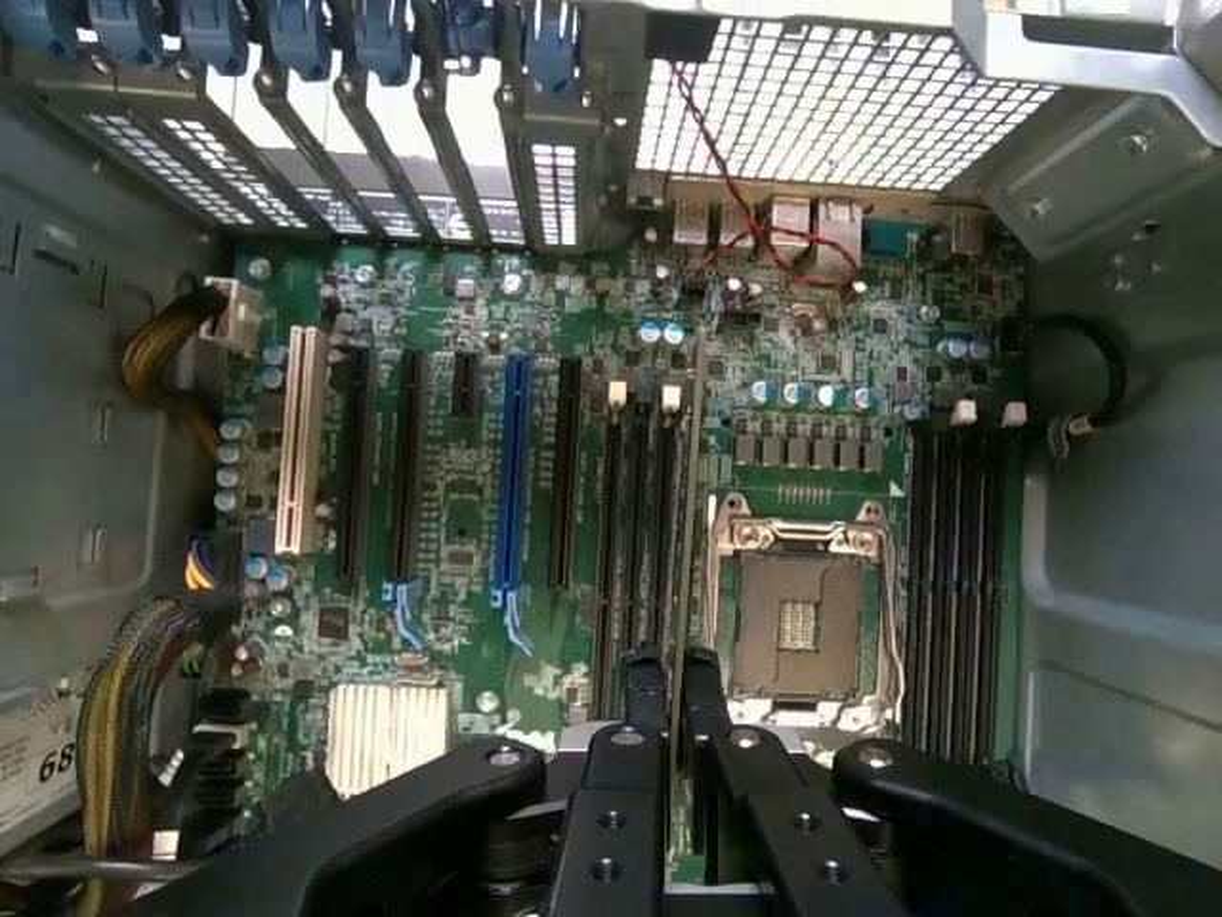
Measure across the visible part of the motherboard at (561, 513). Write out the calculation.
Physical size: about 27.6 cm
Opposite edges: (218, 527), (914, 500)
Apparent size = sqrt((914 - 218)^2 + (527 - 500)^2) = 697 px
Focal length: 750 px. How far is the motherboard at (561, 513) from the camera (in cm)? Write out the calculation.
Depth = focal length * physical size / apparent size = 750 * 27.6 / 697 = 29.7 cm
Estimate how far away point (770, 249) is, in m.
0.289
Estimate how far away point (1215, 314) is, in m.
0.212
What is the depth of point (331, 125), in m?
0.208
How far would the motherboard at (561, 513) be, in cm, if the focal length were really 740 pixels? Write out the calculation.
Depth = focal length * physical size / apparent size = 740 * 27.6 / 697 = 29.3 cm
